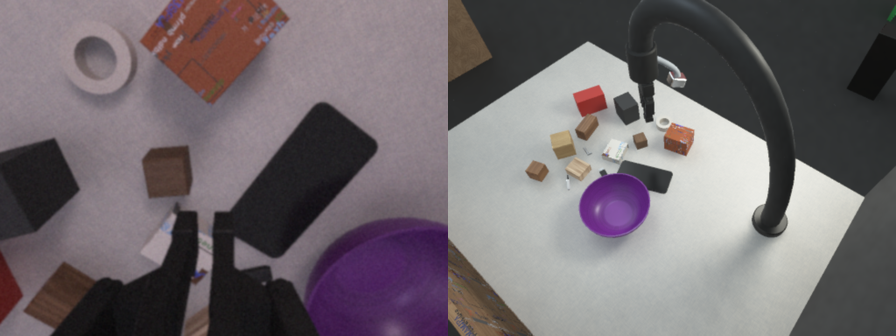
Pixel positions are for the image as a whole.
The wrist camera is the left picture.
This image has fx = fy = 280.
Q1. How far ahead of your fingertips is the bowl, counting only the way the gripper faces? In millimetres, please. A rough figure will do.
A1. 145 millimetres.

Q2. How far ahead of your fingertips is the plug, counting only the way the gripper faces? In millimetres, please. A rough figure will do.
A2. 141 millimetres.

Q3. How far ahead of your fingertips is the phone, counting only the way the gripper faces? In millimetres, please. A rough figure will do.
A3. 143 millimetres.

